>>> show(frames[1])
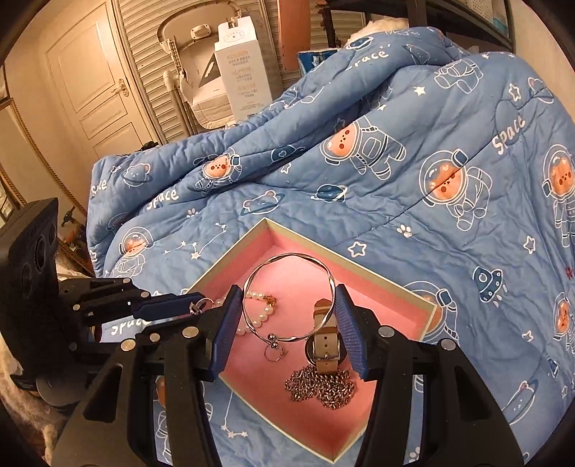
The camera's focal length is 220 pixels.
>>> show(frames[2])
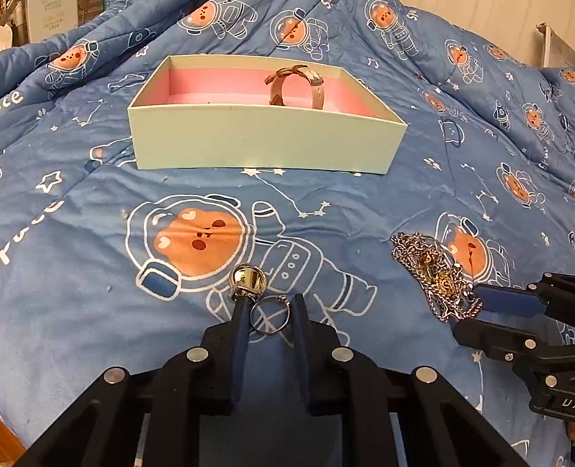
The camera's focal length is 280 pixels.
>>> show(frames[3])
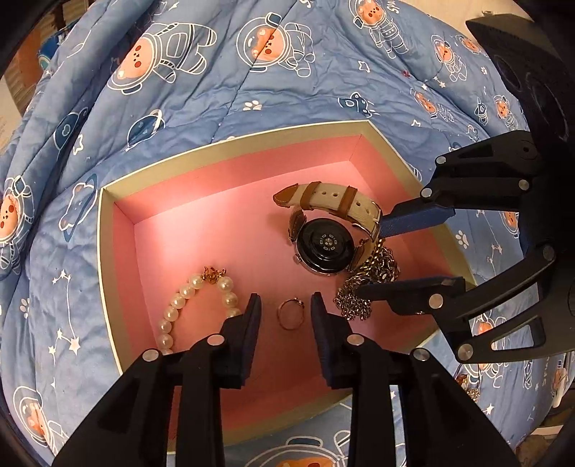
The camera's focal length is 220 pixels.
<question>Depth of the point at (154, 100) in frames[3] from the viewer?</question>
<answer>0.158 m.</answer>
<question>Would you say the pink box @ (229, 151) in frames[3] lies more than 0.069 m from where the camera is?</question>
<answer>Yes.</answer>
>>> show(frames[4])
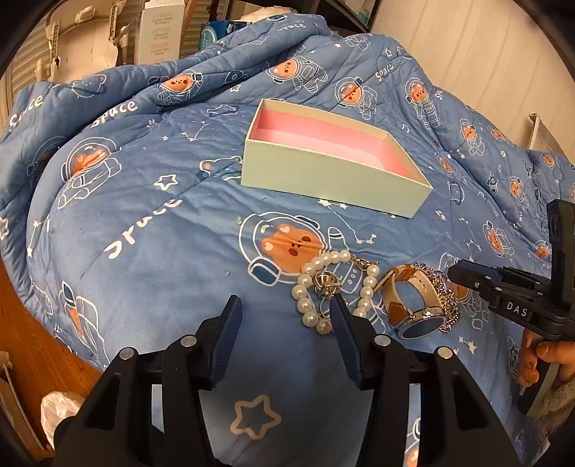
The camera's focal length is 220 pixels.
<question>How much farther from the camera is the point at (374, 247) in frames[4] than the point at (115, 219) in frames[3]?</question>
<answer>0.077 m.</answer>
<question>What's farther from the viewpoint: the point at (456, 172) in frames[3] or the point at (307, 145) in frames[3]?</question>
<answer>The point at (307, 145) in frames[3].</answer>
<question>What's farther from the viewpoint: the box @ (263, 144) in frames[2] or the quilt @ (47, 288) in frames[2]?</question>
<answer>The box.</answer>
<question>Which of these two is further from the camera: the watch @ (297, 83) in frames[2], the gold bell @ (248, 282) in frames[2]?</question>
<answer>The watch.</answer>
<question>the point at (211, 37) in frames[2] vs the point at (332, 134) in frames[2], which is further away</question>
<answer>The point at (211, 37) in frames[2].</answer>
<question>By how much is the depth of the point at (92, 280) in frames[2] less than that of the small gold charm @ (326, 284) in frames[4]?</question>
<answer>0.043 m.</answer>
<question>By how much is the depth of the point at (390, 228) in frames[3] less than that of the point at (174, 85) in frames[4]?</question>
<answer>0.121 m.</answer>
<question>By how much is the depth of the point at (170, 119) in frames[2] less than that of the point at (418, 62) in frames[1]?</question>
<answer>0.082 m.</answer>
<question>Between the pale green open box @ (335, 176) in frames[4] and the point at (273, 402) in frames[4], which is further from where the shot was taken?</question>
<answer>The pale green open box @ (335, 176) in frames[4].</answer>
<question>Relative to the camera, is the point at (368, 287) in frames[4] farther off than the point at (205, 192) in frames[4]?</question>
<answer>No.</answer>
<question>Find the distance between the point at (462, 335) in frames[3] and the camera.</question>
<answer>0.065 m.</answer>
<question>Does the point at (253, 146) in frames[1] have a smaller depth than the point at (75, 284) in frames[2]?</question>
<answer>No.</answer>
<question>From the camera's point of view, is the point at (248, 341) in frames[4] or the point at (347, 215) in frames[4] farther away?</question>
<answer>The point at (347, 215) in frames[4].</answer>
